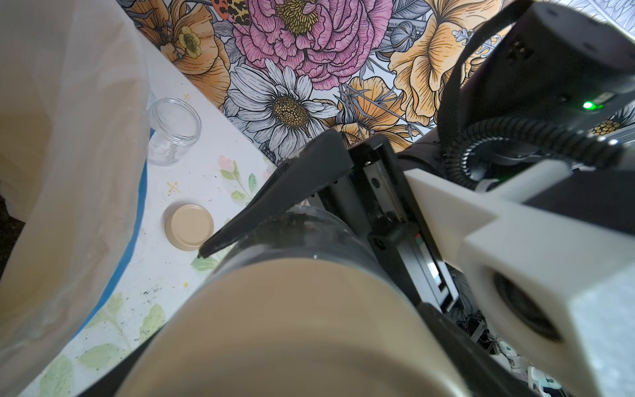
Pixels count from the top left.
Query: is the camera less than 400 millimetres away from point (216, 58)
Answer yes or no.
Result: No.
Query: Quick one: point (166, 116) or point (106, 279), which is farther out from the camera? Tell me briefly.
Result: Point (166, 116) is the more distant one.
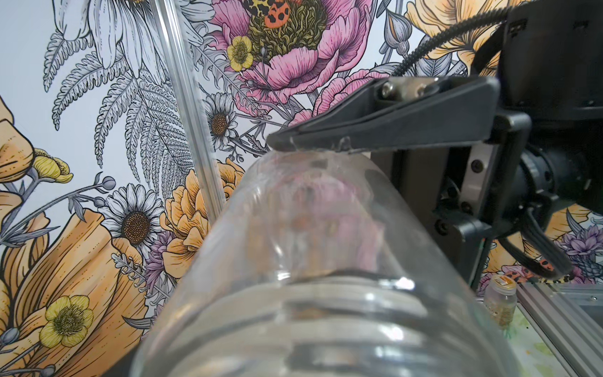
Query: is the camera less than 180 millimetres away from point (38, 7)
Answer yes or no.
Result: No.
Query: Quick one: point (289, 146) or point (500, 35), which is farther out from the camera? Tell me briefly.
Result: Point (500, 35) is the more distant one.
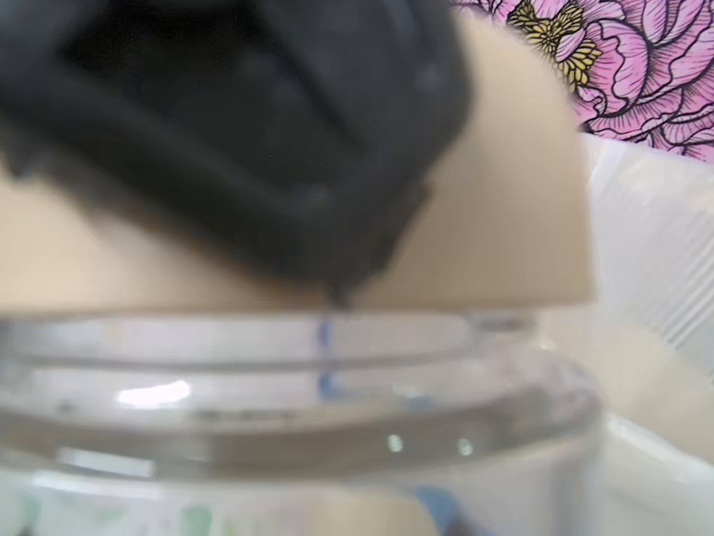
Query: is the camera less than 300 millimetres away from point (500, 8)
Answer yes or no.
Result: No.
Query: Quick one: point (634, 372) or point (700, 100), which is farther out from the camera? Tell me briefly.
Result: Point (700, 100) is the more distant one.
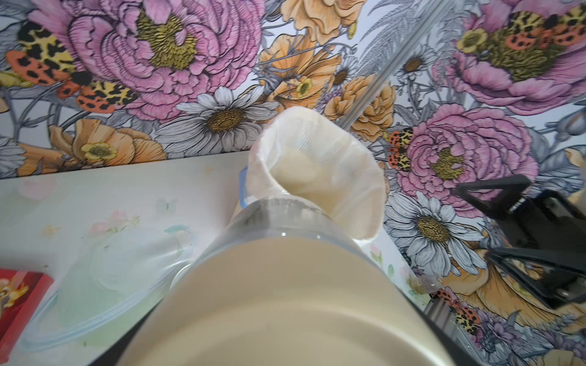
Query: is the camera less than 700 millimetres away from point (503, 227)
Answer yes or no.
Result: Yes.
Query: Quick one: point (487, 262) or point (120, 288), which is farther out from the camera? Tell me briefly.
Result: Point (487, 262) is the more distant one.
